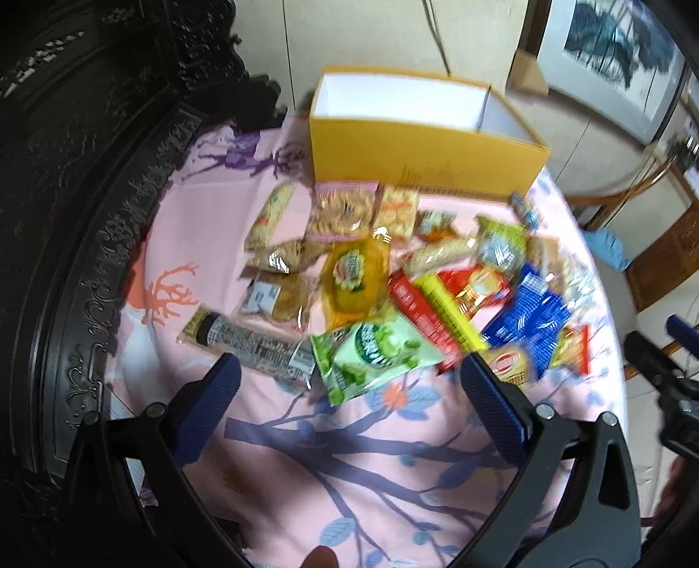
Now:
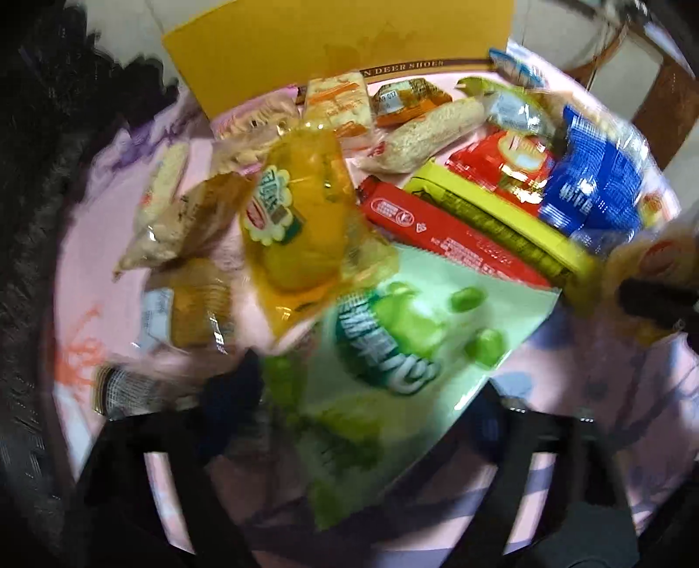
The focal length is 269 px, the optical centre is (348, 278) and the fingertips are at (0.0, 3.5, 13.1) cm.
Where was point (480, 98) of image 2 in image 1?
[481, 237]
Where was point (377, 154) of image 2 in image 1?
[407, 258]
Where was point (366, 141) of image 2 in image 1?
[404, 246]
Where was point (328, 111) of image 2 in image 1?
[390, 218]
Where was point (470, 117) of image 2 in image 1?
[465, 251]
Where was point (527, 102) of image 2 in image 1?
[514, 244]
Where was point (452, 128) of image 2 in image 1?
[451, 255]
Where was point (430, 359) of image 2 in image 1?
[388, 359]
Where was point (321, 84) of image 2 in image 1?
[392, 193]
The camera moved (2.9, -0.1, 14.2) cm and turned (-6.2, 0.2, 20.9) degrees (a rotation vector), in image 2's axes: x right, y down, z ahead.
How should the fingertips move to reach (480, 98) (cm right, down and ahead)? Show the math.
Same point in image 1: (481, 237)
Lens distortion: too large to triangulate
Estimated depth ≈ 15.8 cm
Right of the camera ≈ 10.4 cm
Down from the camera ≈ -14.3 cm
From the fingertips = (right, down, depth) − fingertips = (10.4, -14.3, 15.8) − (0.0, 3.5, 13.1) = (10.4, -17.8, 2.7) cm
Between the fingers? no
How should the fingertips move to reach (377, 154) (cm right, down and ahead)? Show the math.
Same point in image 1: (407, 258)
Lens distortion: too large to triangulate
Estimated depth ≈ 14.4 cm
Right of the camera ≈ 1.7 cm
Down from the camera ≈ -7.2 cm
From the fingertips = (right, down, depth) − fingertips = (1.7, -7.2, 14.4) − (0.0, 3.5, 13.1) = (1.7, -10.7, 1.3) cm
Between the fingers? no
